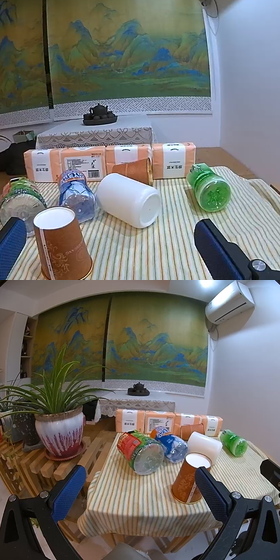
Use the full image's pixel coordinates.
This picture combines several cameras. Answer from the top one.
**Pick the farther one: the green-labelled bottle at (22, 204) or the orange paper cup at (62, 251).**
the green-labelled bottle

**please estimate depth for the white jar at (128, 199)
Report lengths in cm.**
31.8 centimetres

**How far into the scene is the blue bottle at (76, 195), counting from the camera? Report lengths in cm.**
33.8 centimetres

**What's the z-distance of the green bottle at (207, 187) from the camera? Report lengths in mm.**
337 millimetres

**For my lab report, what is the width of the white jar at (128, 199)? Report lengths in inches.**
2.7 inches

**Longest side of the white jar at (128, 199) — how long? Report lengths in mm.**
116 millimetres

